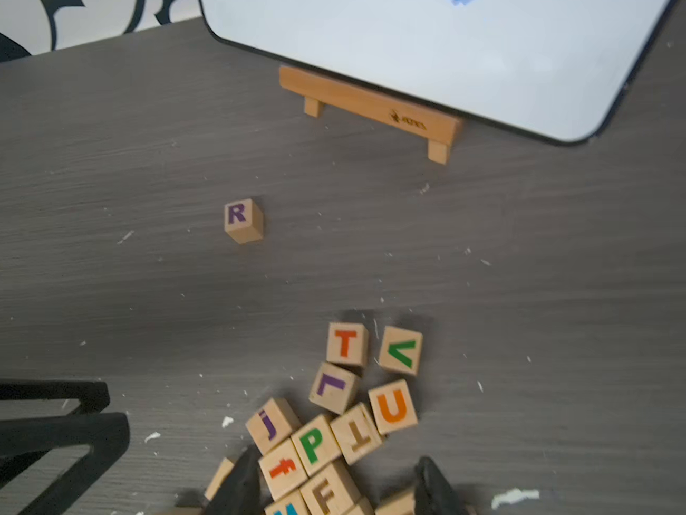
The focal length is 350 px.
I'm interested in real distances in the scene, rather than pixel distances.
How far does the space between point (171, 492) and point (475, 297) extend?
12.03 inches

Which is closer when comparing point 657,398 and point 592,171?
point 657,398

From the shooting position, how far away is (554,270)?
0.282m

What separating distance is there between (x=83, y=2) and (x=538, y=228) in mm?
720

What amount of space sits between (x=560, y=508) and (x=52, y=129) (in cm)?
73.2

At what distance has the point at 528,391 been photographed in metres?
0.258

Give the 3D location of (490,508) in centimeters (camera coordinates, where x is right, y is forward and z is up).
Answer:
(10.3, 24.0, -16.4)

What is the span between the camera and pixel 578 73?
0.248 meters

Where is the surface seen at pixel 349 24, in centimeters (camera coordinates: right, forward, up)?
(0.6, 31.6, 19.0)

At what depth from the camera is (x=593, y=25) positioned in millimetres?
231

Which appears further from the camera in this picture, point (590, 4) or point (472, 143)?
point (472, 143)

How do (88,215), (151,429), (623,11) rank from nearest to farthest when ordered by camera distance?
(623,11) < (151,429) < (88,215)

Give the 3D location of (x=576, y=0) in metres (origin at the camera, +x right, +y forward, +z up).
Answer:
(0.151, 0.229, 0.154)

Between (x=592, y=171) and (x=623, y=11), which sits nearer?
(x=623, y=11)

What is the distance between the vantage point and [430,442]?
0.263 metres

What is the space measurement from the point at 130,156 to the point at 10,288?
8.23 inches

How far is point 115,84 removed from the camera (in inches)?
21.04

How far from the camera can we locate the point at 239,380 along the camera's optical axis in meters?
0.325

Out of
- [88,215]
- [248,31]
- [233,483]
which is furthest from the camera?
[88,215]

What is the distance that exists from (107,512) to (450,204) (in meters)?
0.405

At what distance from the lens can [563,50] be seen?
0.807ft

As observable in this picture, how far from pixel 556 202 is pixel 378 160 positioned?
0.167m

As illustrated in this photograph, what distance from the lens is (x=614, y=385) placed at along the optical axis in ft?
0.805
